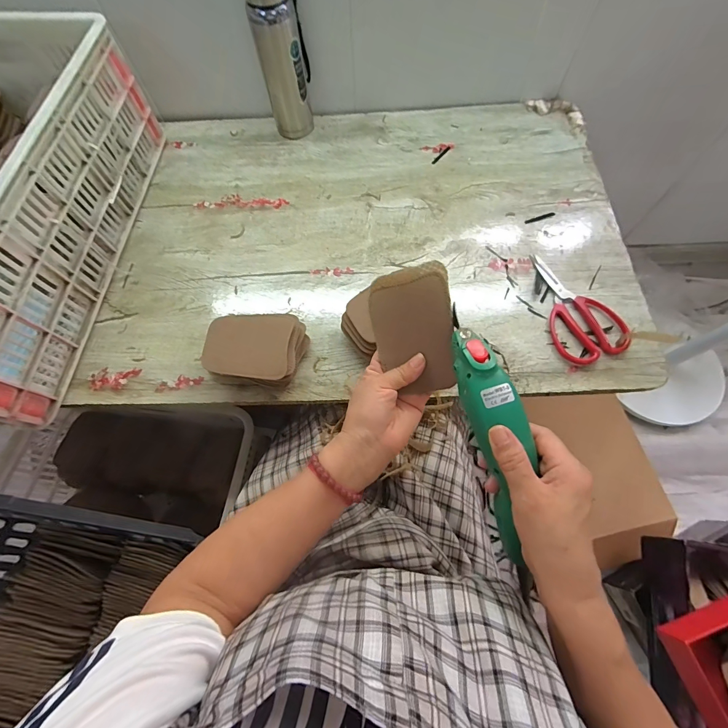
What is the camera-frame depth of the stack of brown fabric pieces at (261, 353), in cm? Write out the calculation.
Opposite edges: (202, 350), (307, 350)
Actual span across the view: about 14.5 cm
Apparent span = 307 - 202 = 105 px
Focal length: about 350 px
Distance from the camera = focal length * actual span / apparent span = 350 * 14.5 / 105 = 48.3 cm
